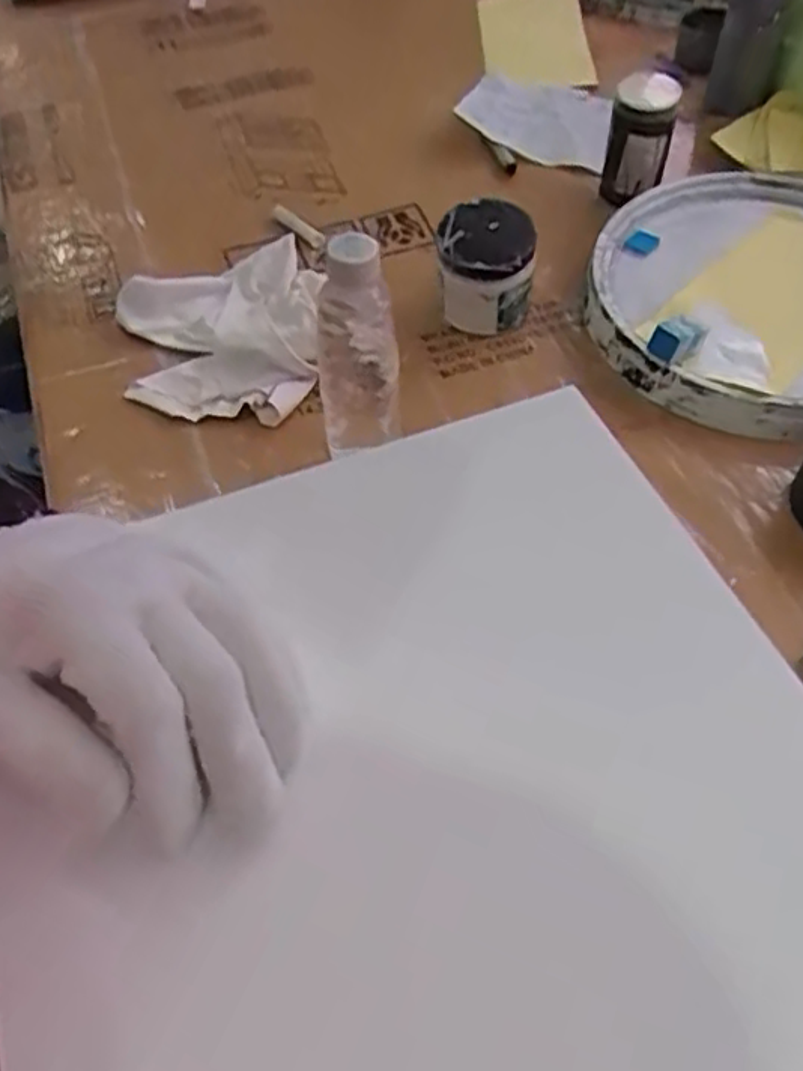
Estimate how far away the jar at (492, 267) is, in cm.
69.3
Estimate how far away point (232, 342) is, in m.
0.678
